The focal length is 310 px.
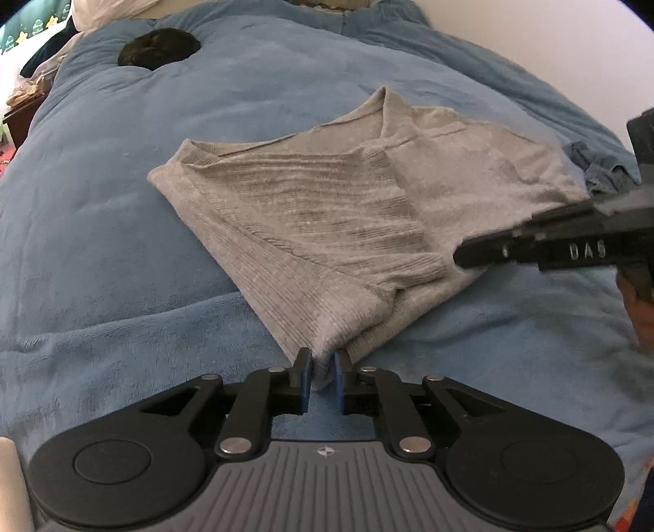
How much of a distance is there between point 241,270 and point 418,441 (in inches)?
6.00

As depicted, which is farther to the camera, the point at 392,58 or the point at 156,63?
the point at 156,63

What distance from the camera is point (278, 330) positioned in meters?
0.163

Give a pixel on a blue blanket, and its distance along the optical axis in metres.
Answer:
(101, 246), 0.185 metres

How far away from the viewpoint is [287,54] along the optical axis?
0.448 metres

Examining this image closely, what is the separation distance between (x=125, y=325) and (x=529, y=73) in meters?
1.239

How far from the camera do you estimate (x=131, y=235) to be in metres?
0.198

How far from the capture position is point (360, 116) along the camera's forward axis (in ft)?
0.963

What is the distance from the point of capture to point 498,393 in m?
0.162

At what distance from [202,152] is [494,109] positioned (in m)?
0.421

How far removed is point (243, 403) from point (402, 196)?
20.1 cm

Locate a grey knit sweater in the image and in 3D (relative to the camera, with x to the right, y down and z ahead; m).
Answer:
(327,204), at (0.000, -0.059, 0.212)

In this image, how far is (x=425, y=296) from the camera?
189mm

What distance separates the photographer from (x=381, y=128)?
0.286m

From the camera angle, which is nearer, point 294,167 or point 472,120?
point 294,167

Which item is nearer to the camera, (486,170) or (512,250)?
(512,250)

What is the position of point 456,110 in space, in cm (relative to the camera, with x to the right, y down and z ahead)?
(18.1, -24.8, 34.8)

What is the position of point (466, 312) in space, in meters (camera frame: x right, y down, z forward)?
(0.098, 0.017, 0.199)

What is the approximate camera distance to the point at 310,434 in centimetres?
13.8
